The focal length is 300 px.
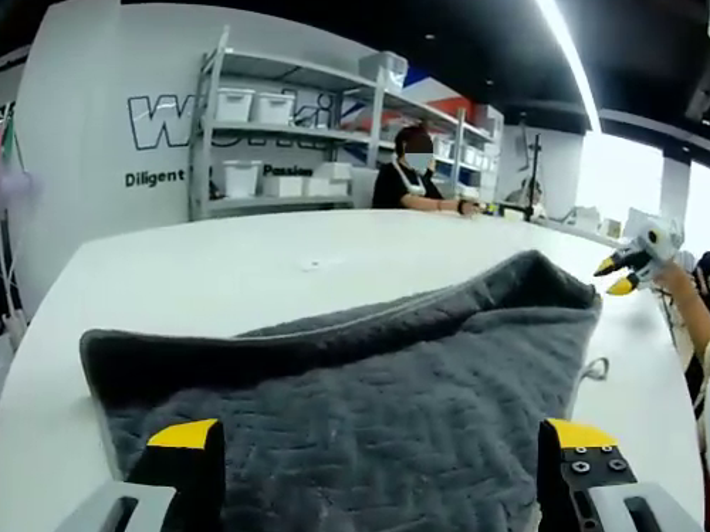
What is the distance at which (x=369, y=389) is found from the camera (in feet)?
0.68

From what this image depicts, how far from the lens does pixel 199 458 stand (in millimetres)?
71

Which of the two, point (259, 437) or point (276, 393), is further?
point (276, 393)

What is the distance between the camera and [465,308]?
0.31 meters

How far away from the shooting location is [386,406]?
0.19 metres

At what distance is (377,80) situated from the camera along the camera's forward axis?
241.6cm

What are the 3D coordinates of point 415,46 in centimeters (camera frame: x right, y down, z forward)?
(68.8, -282.6, 302.3)

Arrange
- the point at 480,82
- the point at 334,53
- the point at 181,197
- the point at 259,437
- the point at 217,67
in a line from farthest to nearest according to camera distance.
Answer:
the point at 480,82 > the point at 334,53 > the point at 181,197 > the point at 217,67 > the point at 259,437

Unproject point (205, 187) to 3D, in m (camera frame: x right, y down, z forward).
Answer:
(-1.014, -0.541, 1.812)

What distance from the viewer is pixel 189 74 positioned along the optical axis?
1.88m

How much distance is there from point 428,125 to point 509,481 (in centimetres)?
449.5

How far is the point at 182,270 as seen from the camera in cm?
44.4

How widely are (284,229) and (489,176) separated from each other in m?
4.89

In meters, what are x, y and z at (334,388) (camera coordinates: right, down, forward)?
(-0.016, 0.088, 0.205)

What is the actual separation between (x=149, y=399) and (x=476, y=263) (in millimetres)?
604

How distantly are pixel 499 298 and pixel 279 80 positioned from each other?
113.32 inches

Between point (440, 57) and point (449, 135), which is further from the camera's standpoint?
point (449, 135)

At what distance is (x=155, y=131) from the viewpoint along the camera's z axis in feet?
6.14

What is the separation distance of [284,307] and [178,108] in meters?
2.53

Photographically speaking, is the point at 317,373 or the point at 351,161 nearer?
the point at 317,373

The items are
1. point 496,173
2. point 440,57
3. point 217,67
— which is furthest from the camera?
point 496,173

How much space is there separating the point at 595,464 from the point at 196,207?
2659mm

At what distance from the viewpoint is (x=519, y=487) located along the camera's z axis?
0.12 m
